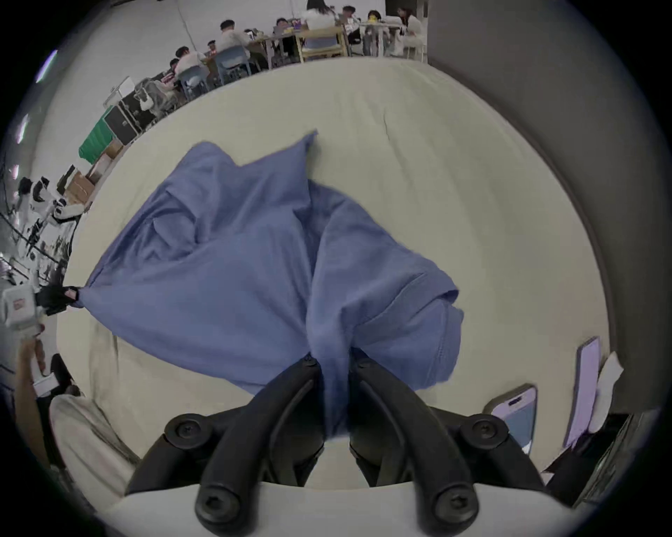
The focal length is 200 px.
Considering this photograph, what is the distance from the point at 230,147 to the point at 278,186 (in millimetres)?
258

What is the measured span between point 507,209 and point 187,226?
1.357 feet

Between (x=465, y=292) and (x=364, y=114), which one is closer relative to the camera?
(x=465, y=292)

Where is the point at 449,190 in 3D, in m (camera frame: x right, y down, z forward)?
(0.149, -0.104, 0.221)

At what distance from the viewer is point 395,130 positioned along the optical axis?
0.916ft

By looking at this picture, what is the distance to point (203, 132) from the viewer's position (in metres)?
0.378

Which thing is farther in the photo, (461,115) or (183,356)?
(461,115)

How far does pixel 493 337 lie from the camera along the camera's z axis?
15.2 centimetres

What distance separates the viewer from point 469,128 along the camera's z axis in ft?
0.919

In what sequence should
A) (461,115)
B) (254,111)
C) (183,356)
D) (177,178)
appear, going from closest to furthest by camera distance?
(183,356) < (177,178) < (461,115) < (254,111)

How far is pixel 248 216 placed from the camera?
17.9 cm

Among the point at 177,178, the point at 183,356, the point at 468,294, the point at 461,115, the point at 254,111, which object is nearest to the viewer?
the point at 183,356

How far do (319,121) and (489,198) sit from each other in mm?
317

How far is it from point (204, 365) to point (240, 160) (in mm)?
311

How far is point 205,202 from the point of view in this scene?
0.190 m

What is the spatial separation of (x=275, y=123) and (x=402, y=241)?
1.154ft

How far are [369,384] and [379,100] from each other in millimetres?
505

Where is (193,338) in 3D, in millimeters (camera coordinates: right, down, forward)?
(-123, 60, 137)

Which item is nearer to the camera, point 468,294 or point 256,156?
point 468,294

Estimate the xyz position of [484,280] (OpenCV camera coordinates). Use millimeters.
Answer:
(158, 12, 174)

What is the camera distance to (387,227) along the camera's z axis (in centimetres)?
20.7

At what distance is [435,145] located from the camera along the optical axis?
0.259m

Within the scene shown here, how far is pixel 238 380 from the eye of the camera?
13.5 centimetres
